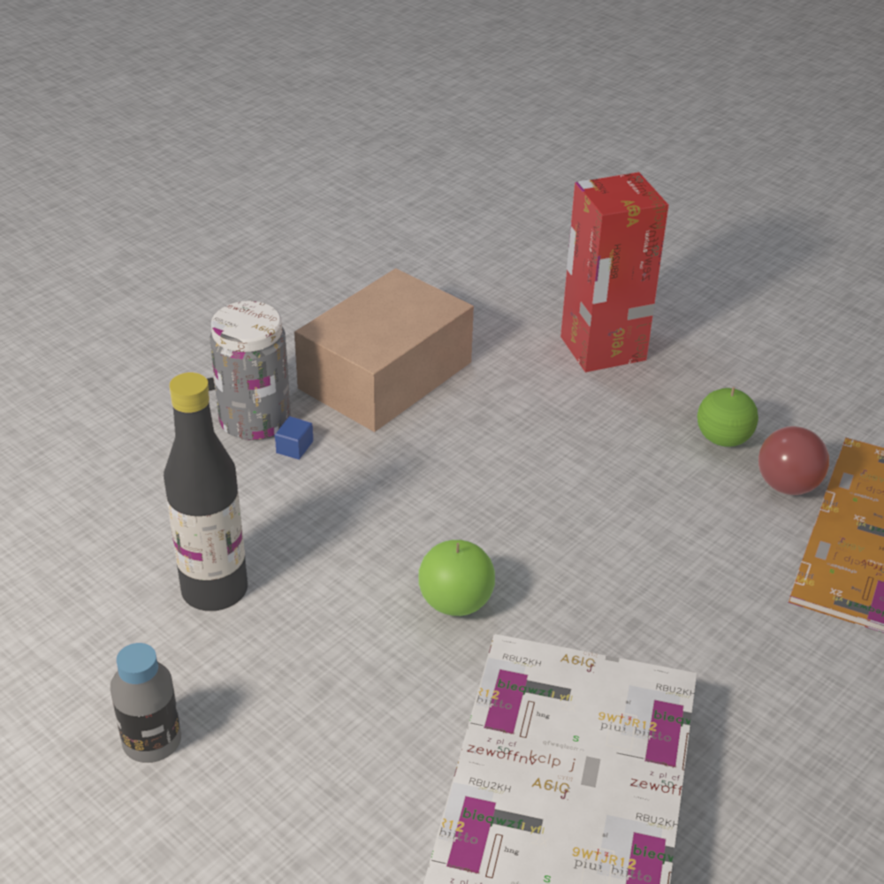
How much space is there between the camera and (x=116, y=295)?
5.168 feet

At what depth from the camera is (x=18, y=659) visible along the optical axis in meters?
1.159

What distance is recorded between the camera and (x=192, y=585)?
3.900 ft

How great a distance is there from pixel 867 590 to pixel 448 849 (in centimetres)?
47.6

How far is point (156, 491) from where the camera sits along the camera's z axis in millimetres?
1323

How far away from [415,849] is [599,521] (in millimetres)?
399

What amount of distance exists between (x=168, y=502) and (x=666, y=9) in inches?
57.16

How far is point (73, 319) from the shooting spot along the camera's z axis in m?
1.538

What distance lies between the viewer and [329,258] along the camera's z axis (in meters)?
1.643

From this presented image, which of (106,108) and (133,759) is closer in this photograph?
(133,759)

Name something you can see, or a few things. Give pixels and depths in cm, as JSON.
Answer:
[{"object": "block", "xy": [293, 438], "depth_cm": 134.7}, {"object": "jar", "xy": [250, 369], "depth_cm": 131.9}]

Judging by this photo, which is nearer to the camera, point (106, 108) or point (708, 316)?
point (708, 316)

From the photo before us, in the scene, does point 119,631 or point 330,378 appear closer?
point 119,631

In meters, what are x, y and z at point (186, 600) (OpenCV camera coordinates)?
(-0.226, 0.140, 1.210)

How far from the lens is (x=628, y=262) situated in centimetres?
140.2

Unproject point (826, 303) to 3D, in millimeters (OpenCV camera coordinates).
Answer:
(448, -161, 1590)

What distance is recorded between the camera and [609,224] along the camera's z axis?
1362 millimetres

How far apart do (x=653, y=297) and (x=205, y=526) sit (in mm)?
565
